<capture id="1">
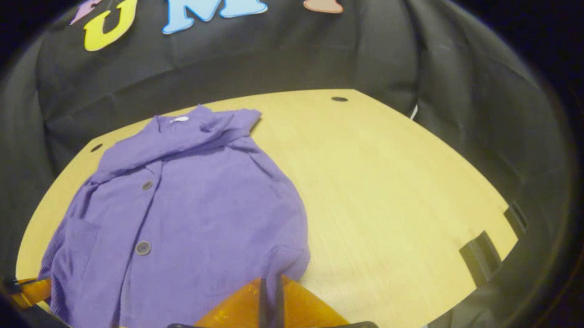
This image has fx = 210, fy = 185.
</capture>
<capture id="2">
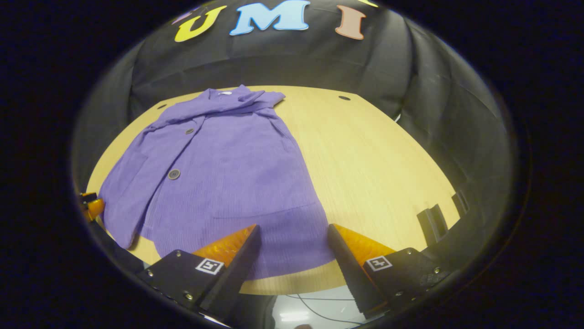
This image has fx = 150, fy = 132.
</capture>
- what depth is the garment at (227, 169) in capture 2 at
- 0.197 meters
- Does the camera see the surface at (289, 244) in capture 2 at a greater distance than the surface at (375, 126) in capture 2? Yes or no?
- no
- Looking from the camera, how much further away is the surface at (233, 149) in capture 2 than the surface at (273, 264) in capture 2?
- 0.109 meters
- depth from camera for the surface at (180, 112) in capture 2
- 0.284 meters
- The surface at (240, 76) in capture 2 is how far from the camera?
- 0.513 meters
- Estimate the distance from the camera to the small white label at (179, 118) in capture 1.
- 0.470 meters
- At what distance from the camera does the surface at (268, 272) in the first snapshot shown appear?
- 0.158 meters
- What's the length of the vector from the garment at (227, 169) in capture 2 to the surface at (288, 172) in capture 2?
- 0.087 meters
